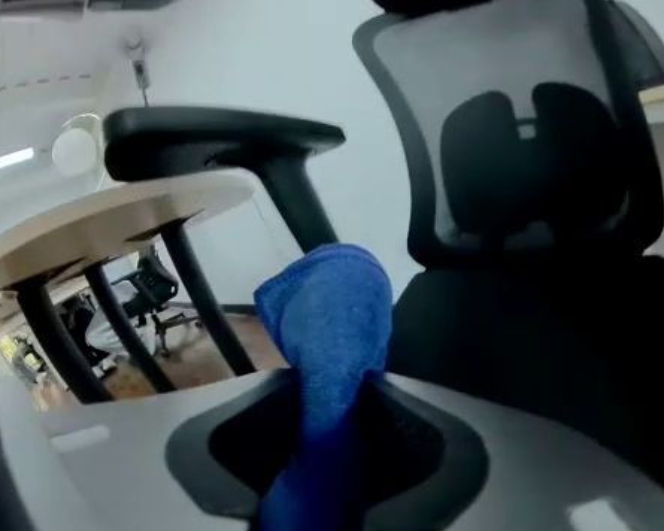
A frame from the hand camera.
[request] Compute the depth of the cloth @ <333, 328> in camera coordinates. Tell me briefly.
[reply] About 9.7 cm.
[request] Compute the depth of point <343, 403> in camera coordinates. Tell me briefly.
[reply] About 8.8 cm.
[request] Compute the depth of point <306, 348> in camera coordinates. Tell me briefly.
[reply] About 9.6 cm.
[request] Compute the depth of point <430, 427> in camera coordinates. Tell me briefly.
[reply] About 5.4 cm.
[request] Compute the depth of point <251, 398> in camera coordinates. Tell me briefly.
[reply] About 6.6 cm.
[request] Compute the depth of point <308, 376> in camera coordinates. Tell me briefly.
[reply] About 9.3 cm.
